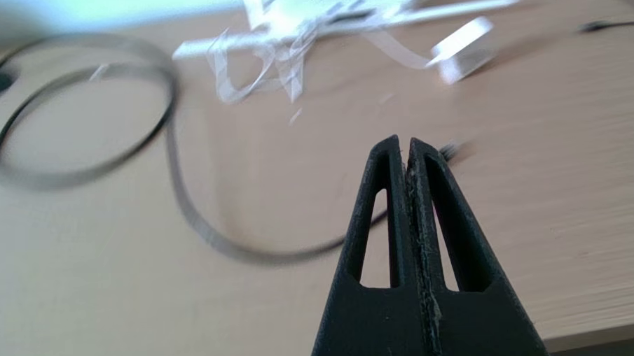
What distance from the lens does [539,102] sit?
477 millimetres

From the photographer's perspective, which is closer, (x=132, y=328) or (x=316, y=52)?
(x=132, y=328)

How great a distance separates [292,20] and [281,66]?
0.08 m

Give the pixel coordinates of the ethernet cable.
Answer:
(452,150)

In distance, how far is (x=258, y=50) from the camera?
0.60m

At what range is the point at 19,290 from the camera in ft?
1.40

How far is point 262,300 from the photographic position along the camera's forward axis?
15.03 inches

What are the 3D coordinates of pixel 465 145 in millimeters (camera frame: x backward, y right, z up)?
(-456, 154, 34)

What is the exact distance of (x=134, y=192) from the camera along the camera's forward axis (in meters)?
0.48

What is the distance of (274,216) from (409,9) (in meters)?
0.35

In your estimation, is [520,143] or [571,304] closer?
[571,304]

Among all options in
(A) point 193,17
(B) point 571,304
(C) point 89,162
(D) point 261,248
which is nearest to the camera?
(B) point 571,304

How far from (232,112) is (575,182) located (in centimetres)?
37.2

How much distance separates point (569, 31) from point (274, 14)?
0.39 metres

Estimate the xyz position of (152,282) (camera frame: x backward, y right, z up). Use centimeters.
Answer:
(-41.0, -14.1, -9.0)

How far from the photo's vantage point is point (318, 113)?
0.51 metres

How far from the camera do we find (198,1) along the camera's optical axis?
717 mm

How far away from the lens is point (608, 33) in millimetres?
528
